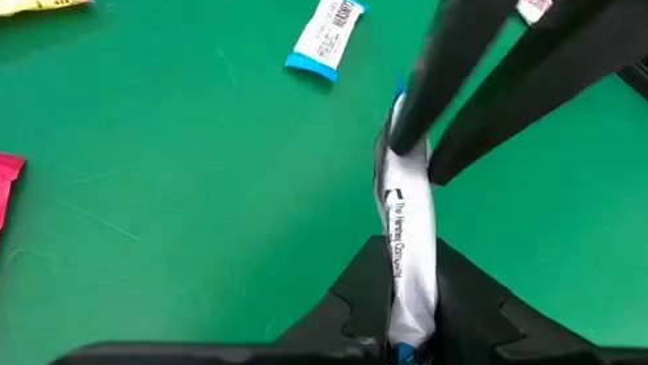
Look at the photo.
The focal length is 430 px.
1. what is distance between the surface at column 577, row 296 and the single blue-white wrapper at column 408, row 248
24.2 centimetres
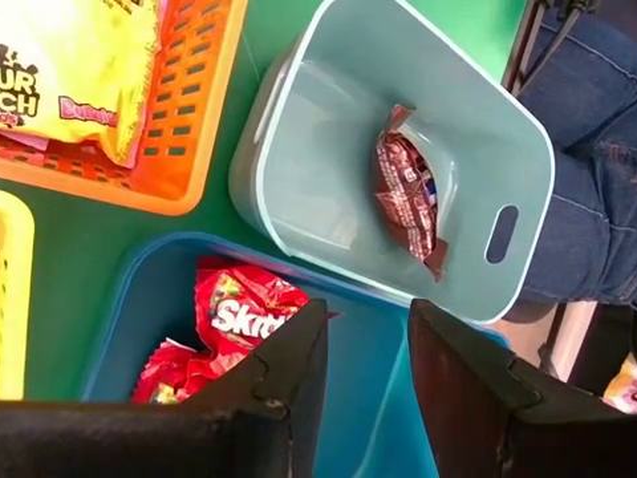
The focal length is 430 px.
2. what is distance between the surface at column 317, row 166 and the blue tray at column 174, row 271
8.5 centimetres
